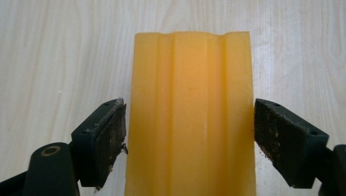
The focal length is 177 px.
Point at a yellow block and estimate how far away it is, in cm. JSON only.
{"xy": [192, 114], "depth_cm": 10.2}
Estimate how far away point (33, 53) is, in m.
0.21
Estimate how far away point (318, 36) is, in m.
0.19
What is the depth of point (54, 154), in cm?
6.1
